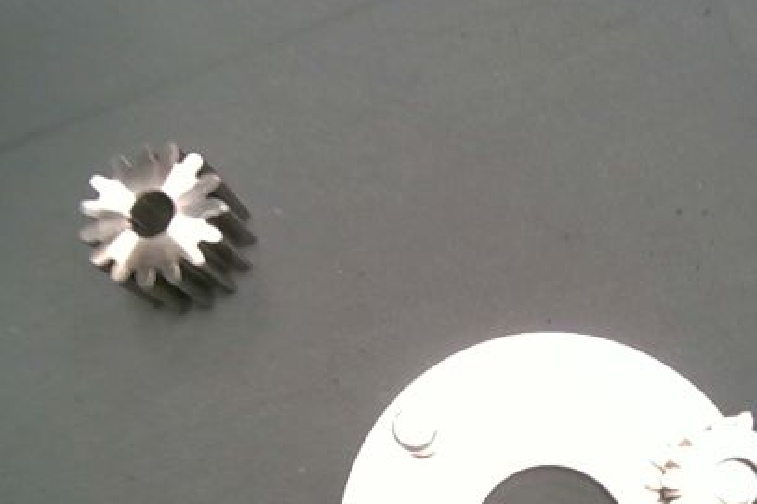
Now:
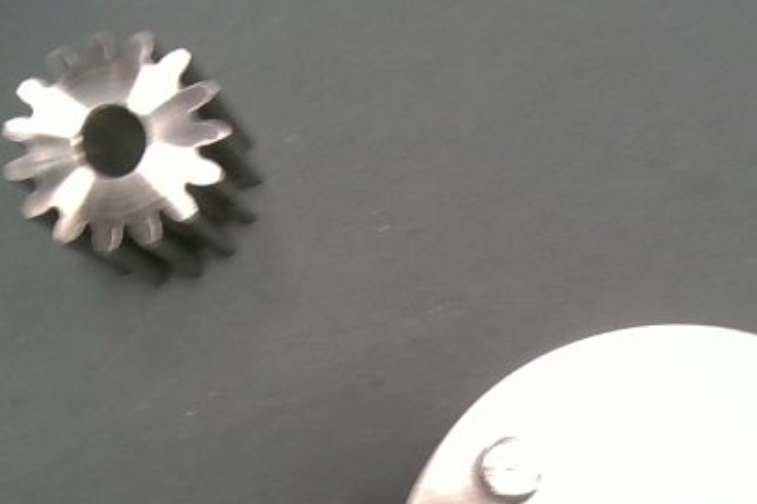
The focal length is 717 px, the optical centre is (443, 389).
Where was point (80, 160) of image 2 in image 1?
[129, 226]
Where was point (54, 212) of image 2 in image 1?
[111, 261]
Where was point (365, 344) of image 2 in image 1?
[326, 354]
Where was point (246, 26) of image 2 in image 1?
[247, 135]
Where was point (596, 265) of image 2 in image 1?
[492, 293]
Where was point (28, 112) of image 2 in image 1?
[97, 196]
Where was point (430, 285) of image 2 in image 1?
[373, 310]
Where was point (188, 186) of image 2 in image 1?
[201, 244]
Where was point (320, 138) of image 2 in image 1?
[297, 210]
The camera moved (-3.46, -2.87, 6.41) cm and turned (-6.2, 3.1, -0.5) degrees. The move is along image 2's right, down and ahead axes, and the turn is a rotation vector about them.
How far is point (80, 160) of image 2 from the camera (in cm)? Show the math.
Match in image 1: (129, 226)
Lens distortion: small
Without the rotation = (129, 226) rotated by (6.2, -3.1, 0.5) degrees = (72, 133)
Disparity in y = 133 - 160 = -27 px
Pixels from centre = 133 - 389 = -256 px
Depth = (focal length × move down - pixels from centre × move ahead) / disparity = (717 × (-2.87) - (-256) × 6.41) / (-27) = (-2057.79 - (-1640.96)) / (-27) = -416.83 / (-27) = 15.4 cm
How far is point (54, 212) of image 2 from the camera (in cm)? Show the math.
Match in image 1: (111, 261)
Lens distortion: small
Without the rotation = (111, 261) rotated by (6.2, -3.1, 0.5) degrees = (55, 171)
Disparity in y = 171 - 212 = -41 px
Pixels from centre = 171 - 389 = -218 px
Depth = (focal length × move down - pixels from centre × move ahead) / disparity = (717 × (-2.87) - (-218) × 6.41) / (-41) = (-2057.79 - (-1397.38)) / (-41) = -660.41 / (-41) = 16.1 cm
